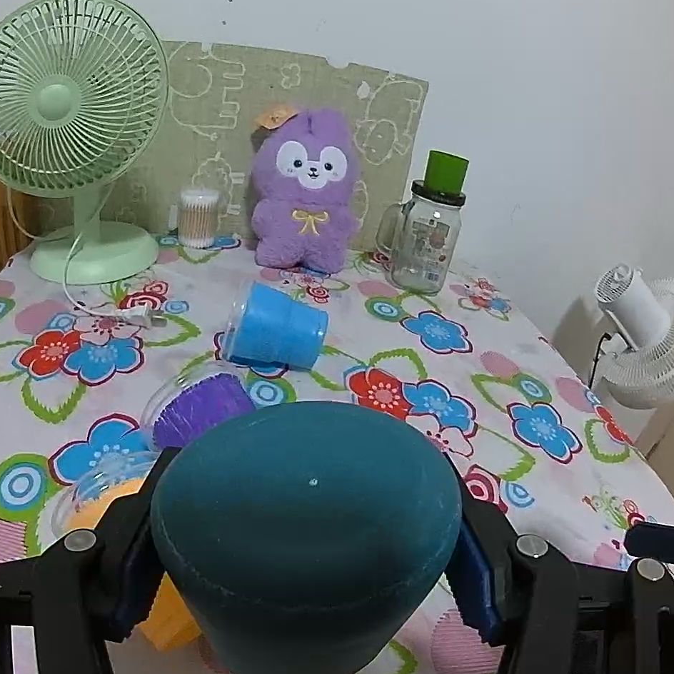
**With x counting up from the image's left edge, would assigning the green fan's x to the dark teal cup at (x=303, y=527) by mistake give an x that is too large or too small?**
Too small.

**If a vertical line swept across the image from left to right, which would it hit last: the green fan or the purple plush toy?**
The purple plush toy.

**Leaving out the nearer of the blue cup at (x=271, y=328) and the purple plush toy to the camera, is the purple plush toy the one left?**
Yes.

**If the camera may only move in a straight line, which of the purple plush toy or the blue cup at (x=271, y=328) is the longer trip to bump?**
The purple plush toy.

